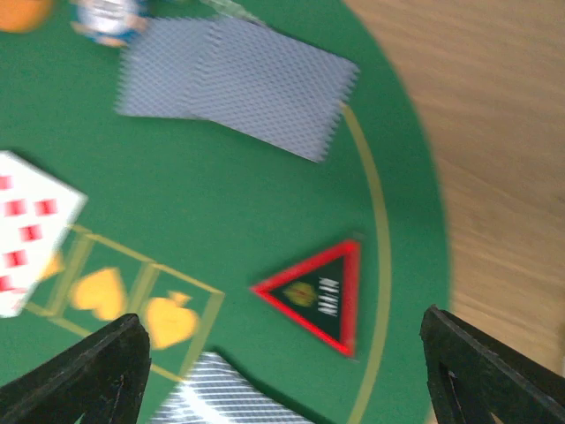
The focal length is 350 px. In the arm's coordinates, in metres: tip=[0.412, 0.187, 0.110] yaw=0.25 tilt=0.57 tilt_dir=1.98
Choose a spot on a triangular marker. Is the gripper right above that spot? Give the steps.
Triangular marker: pixel (320, 287)
Going straight down, the gripper lands at: (302, 292)
Offset right in the image: about 0.009 m
Offset up in the image: about 0.002 m
Image right, in the arm's axes = (cos(yaw), sin(yaw)) = (cos(0.25), sin(0.25)) = (0.969, 0.247)
Image up, in the arm's axes = (-sin(yaw), cos(yaw)) = (-0.247, 0.969)
Move = offset right * image right + offset up * image up = 0.009 * (0.969, 0.247) + 0.002 * (-0.247, 0.969) = (0.008, 0.004) m
Goal = tip + move = (0.412, 0.187) + (0.008, 0.004) = (0.420, 0.191) m
Length of the move = sqrt(0.008^2 + 0.004^2) = 0.009 m
Lined up (within 0.02 m)? 0.009 < 0.02, so yes
